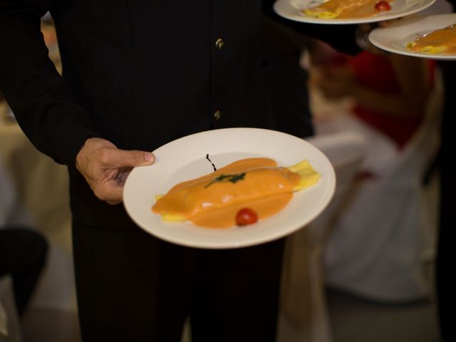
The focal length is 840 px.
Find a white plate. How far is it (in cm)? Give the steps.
Position in the image: (223, 154)
Edge pixels: (123, 194), (334, 177)
Size in the image = √((334 - 123)² + (194 - 177)²) = 212 px
True size ≈ 29.2 cm
Depth = focal length × true size / size in the image = 840 × 29.2 / 212 = 115.7 cm
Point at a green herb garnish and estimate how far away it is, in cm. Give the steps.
Position in the image: (227, 179)
Edge pixels: (204, 187), (244, 174)
Size in the image = √((244 - 204)² + (187 - 174)²) = 42 px
True size ≈ 5.7 cm
Depth = focal length × true size / size in the image = 840 × 5.7 / 42 = 114.0 cm
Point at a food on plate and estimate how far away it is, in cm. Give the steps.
Position in the image: (234, 192)
Edge pixels: (153, 211), (318, 174)
Size in the image = √((318 - 153)² + (211 - 174)²) = 169 px
True size ≈ 22.6 cm
Depth = focal length × true size / size in the image = 840 × 22.6 / 169 = 112.3 cm
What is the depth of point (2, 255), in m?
1.72
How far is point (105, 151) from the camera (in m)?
1.15
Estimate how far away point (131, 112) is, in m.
1.28
